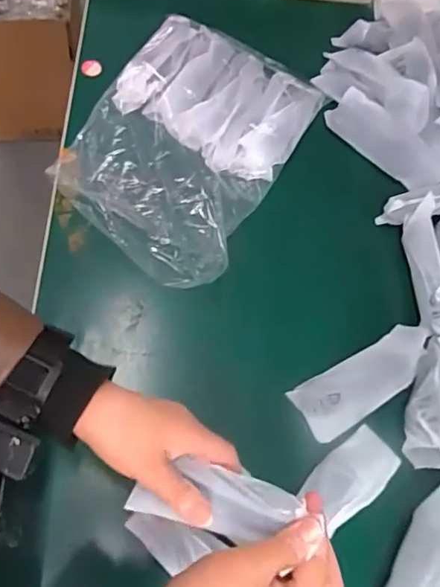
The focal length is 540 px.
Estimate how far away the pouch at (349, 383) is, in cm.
53.0
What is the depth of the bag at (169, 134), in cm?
60.2
